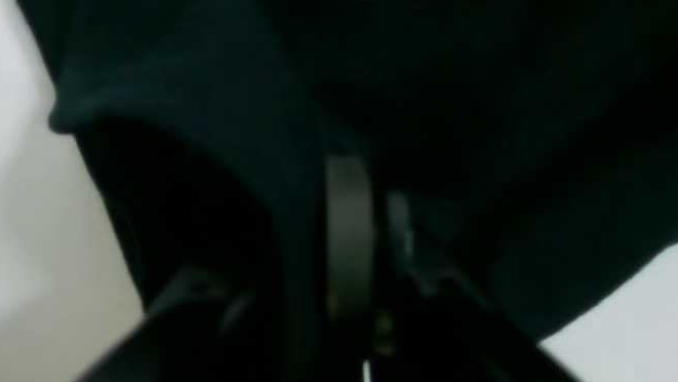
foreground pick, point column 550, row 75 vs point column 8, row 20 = Point column 550, row 75.
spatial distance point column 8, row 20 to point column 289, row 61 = 9.1 cm.
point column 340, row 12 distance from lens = 13.6 cm.
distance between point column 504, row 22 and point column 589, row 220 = 4.9 cm.
